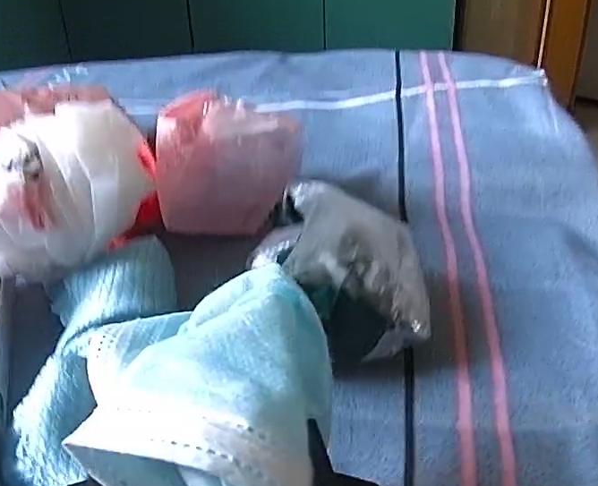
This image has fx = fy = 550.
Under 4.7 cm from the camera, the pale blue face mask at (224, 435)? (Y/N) N
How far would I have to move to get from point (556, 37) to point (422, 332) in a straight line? 130.6 cm
